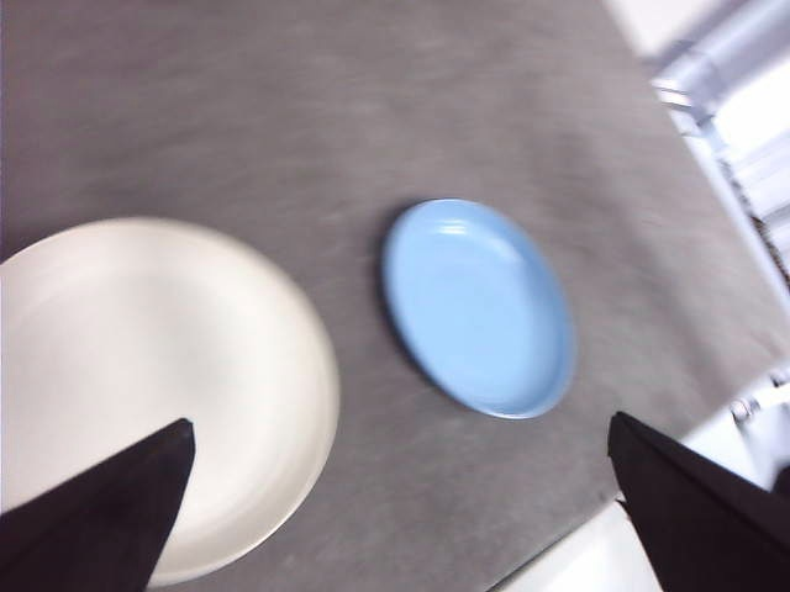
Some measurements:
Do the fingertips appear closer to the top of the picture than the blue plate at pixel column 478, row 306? No
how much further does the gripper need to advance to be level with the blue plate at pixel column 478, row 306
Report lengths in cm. 36.0 cm
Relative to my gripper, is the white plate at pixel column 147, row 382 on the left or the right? Left
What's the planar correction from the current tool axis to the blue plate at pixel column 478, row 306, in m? 0.065 m right, then 0.112 m down
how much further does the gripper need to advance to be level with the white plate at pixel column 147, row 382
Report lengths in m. 0.182 m
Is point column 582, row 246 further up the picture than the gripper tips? Yes
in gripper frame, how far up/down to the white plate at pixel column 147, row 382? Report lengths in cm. 9.0 cm down
